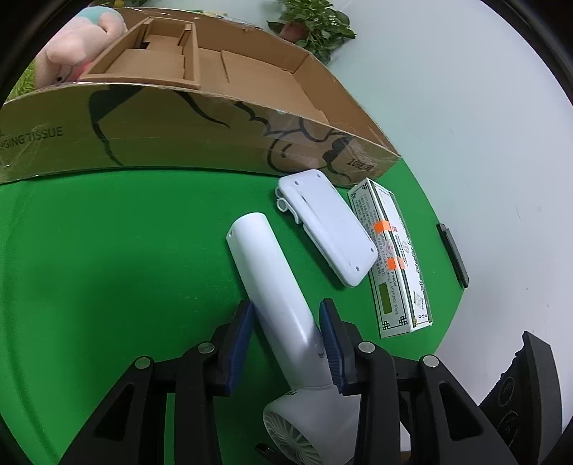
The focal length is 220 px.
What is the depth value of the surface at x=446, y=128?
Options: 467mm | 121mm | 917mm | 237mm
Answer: 467mm
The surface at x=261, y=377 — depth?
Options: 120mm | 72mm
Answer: 120mm
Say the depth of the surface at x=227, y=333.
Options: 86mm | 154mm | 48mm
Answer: 86mm
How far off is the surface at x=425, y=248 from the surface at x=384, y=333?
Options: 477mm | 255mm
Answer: 255mm
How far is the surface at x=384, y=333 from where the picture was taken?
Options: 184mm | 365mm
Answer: 184mm
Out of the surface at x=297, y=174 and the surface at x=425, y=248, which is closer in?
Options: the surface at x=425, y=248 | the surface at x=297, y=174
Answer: the surface at x=297, y=174
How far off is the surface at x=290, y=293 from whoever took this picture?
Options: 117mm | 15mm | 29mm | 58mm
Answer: 117mm
